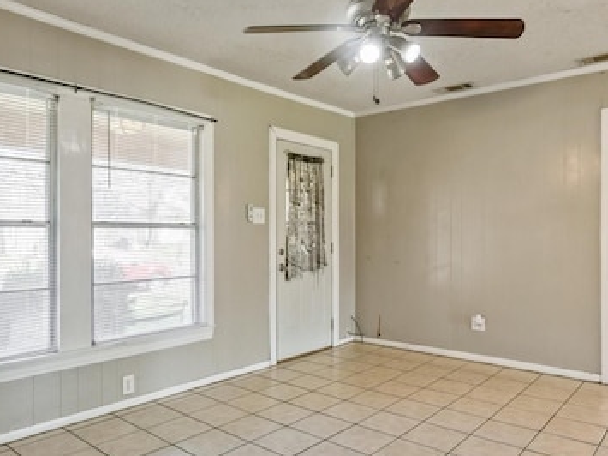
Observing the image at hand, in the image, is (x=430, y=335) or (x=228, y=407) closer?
(x=228, y=407)

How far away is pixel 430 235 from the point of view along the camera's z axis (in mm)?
5034

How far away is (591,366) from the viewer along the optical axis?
403 centimetres

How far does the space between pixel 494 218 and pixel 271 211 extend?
6.80 ft

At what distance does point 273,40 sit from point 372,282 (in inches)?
115

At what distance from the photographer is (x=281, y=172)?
4751mm

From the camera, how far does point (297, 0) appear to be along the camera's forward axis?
2902 millimetres

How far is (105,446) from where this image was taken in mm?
2889

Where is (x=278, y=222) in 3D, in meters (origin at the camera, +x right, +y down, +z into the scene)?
(-0.24, -0.05, 4.70)

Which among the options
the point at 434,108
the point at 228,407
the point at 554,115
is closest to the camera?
the point at 228,407

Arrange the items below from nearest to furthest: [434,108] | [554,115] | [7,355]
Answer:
1. [7,355]
2. [554,115]
3. [434,108]

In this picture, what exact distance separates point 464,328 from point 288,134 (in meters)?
2.53

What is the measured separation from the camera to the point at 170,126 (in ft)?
12.7

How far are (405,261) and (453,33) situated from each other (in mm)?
3157

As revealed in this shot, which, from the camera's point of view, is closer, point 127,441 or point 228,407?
point 127,441

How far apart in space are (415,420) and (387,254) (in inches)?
92.1

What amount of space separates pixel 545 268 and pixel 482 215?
0.73 meters

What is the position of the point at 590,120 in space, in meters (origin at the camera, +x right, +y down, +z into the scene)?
(2.36, -0.88, 4.06)

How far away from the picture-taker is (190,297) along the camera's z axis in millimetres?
4015

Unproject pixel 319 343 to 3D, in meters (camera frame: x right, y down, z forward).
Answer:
(0.17, 1.22, 5.17)

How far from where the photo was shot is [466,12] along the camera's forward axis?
305cm

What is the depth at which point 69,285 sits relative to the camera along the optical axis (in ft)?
10.6

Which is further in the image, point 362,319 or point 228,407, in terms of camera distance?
point 362,319
